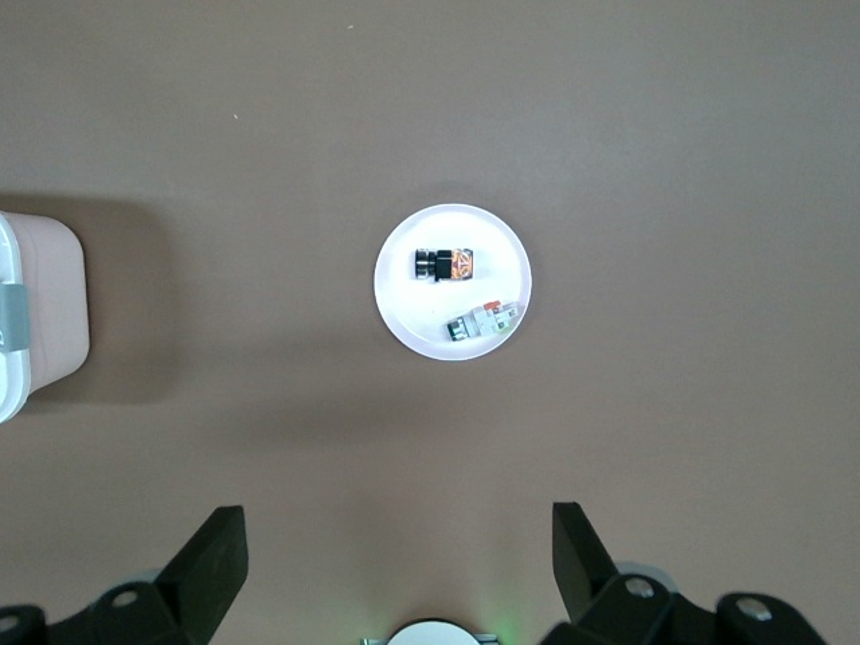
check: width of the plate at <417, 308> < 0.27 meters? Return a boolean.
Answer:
True
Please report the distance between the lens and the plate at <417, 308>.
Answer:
About 631 millimeters
